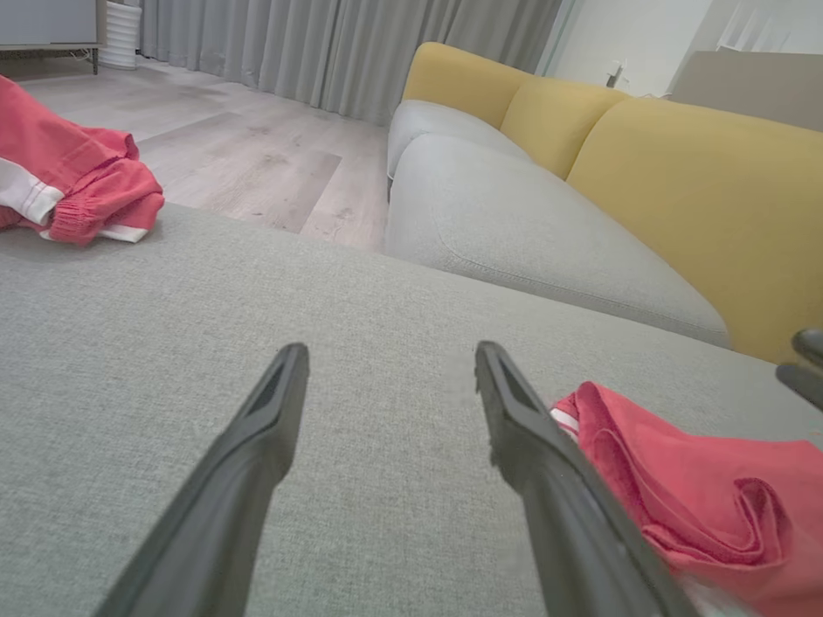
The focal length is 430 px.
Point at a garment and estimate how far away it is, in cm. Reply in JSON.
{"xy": [38, 172], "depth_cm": 29.0}
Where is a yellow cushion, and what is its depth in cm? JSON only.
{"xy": [558, 107], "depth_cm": 181.8}
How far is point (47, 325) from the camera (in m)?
0.239
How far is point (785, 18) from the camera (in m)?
1.335
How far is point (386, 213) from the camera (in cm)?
173.0
